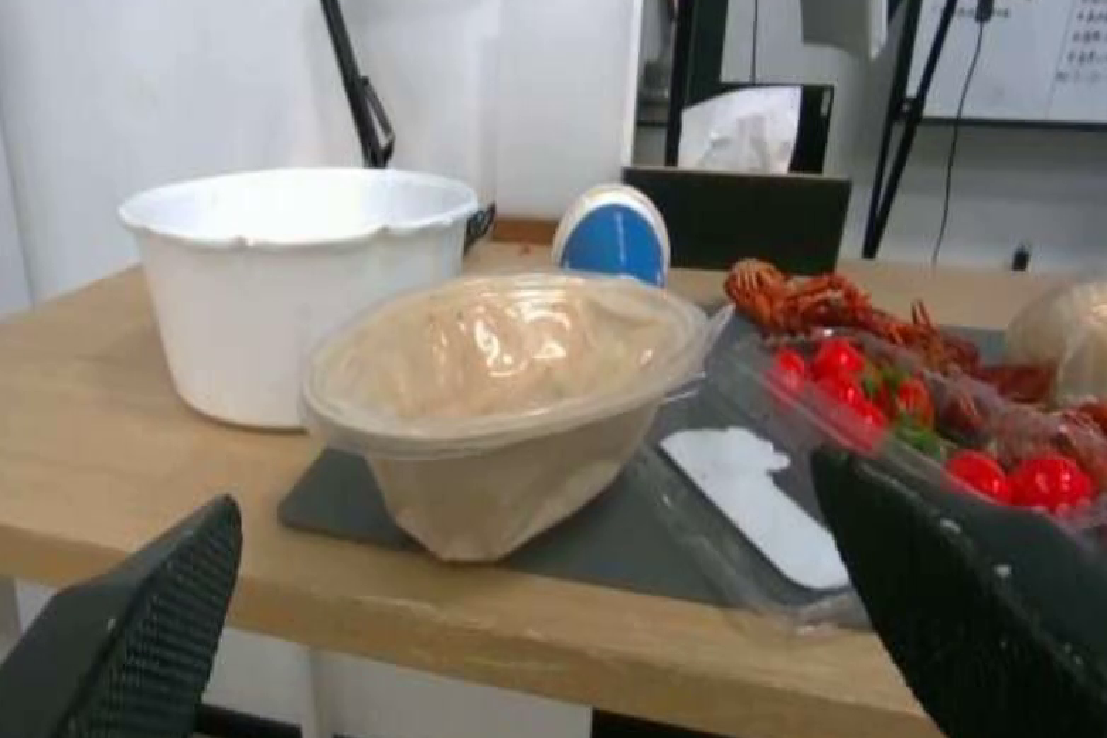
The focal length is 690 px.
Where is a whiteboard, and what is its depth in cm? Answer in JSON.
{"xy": [1060, 60], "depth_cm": 213.9}
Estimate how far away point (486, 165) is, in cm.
86.9
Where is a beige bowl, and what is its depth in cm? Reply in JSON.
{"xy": [494, 428], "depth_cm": 23.7}
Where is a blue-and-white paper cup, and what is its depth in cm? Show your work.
Position in the image: (613, 233)
Opposite edges: (563, 220), (668, 240)
Apparent size = √((668 − 563)² + (240 − 220)²) = 107 px
Real size ≈ 7.9 cm
Depth = focal length × real size / apparent size = 690 × 7.9 / 107 = 50.9 cm
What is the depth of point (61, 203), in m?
1.028
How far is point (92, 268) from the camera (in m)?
1.048
